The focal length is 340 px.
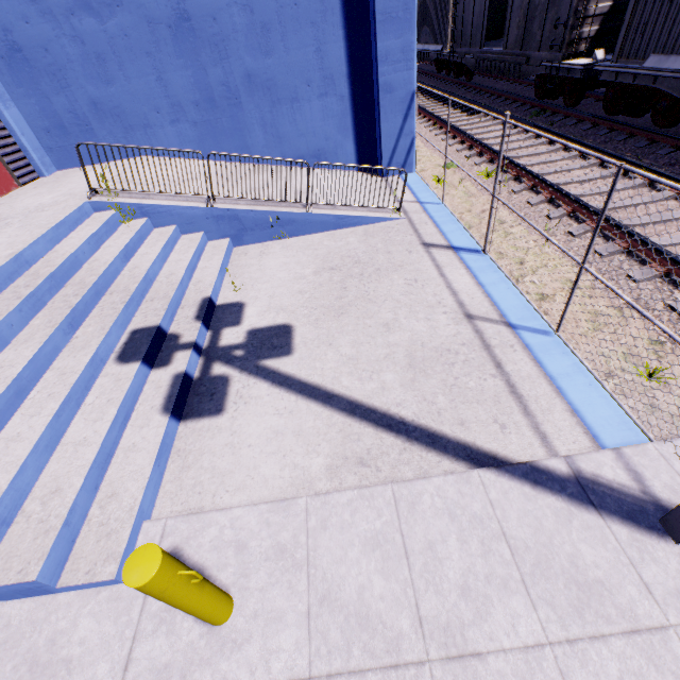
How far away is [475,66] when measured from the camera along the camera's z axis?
17.5 m

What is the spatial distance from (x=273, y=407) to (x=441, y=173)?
8692mm

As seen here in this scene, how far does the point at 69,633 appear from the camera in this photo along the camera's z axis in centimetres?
270

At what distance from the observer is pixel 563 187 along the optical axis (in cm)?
775

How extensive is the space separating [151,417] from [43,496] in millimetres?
1162

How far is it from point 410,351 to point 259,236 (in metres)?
4.85

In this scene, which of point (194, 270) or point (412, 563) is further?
point (194, 270)

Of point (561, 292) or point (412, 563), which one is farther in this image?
point (561, 292)

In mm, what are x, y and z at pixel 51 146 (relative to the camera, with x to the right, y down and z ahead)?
(-7755, -5213, 9141)

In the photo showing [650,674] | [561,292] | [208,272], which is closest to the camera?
[650,674]

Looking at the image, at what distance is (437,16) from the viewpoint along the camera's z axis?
859 inches

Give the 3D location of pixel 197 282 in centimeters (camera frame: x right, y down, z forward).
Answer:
(-268, -108, 637)

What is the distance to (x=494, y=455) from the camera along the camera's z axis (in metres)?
3.41

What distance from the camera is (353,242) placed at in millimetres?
7215

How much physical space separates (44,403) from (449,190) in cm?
908

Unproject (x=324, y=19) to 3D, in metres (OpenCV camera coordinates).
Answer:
(-0.36, -7.54, 8.01)

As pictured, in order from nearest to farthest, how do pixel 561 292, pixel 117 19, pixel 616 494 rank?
pixel 616 494 < pixel 561 292 < pixel 117 19

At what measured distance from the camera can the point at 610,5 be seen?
1064 centimetres

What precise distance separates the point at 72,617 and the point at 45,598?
0.37 metres

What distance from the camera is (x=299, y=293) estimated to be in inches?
238

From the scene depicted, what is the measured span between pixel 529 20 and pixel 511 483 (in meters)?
17.2

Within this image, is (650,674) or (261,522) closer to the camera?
(650,674)

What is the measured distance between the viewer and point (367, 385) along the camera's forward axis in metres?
4.30
